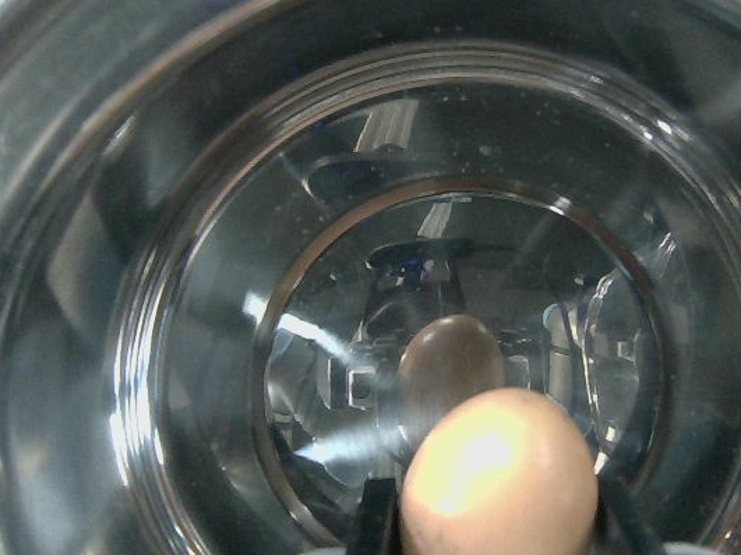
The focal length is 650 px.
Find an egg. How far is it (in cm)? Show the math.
Position in the image: (498, 491)
Edges: (401, 502), (596, 502)
Apparent size = 596 - 401 = 195 px
Real size: about 4.3 cm
Distance = focal length * real size / apparent size = 650 * 4.3 / 195 = 14.3 cm
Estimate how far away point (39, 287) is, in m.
0.129
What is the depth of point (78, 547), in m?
0.150
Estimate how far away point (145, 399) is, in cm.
17.5
